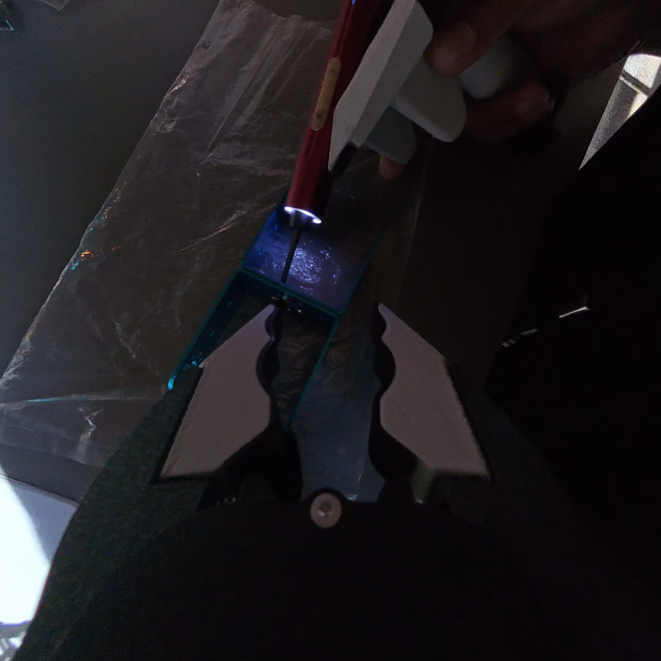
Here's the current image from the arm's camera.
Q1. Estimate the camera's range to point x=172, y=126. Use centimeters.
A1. 17.2 centimeters

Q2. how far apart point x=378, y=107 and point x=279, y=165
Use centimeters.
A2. 7.9 centimeters

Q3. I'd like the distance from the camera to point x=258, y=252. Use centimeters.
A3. 15.3 centimeters

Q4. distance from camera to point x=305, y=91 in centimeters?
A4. 19.2 centimeters

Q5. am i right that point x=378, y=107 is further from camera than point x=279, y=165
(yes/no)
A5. no

